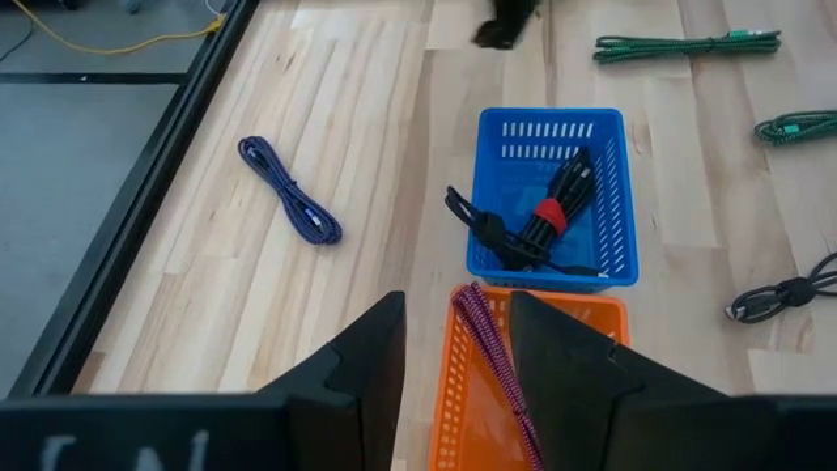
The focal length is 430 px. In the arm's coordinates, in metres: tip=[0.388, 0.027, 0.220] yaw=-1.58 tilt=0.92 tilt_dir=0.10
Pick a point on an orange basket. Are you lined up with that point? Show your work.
Orange basket: pixel (475, 440)
Going straight down, the gripper lands at: (482, 434)
Offset right in the picture ≈ -0.005 m
Offset up in the picture ≈ -0.004 m
Picture right, in the arm's axes = (cos(yaw), sin(yaw)) = (cos(-1.58), sin(-1.58)) = (-0.009, -1.000)
Picture up, in the arm's axes = (-sin(yaw), cos(yaw)) = (1.000, -0.009)
Move = offset right × picture right + offset up × picture up = -0.005 × (-0.009, -1.000) + (-0.004) × (1.000, -0.009) = (-0.004, 0.005) m
Goal = tip + move = (0.388, 0.027) + (-0.004, 0.005) = (0.384, 0.032) m
Length of the move = √((-0.004)² + 0.005²) = 0.006 m
Lined up (within 0.02 m)? 0.006 < 0.02, so yes
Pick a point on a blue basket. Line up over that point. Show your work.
Blue basket: pixel (532, 138)
Going straight down, the gripper lands at: (482, 434)
Offset right in the picture ≈ 0.063 m
Offset up in the picture ≈ 0.236 m
Picture right, in the arm's axes = (cos(yaw), sin(yaw)) = (cos(-1.58), sin(-1.58)) = (-0.009, -1.000)
Picture up, in the arm's axes = (-sin(yaw), cos(yaw)) = (1.000, -0.009)
Move = offset right × picture right + offset up × picture up = 0.063 × (-0.009, -1.000) + 0.236 × (1.000, -0.009) = (0.235, -0.065) m
Goal = tip + move = (0.388, 0.027) + (0.235, -0.065) = (0.623, -0.038) m
Length of the move = √(0.235² + (-0.065)²) = 0.244 m
Lined up before the move (within 0.02 m)? 0.244 ≥ 0.02, so no
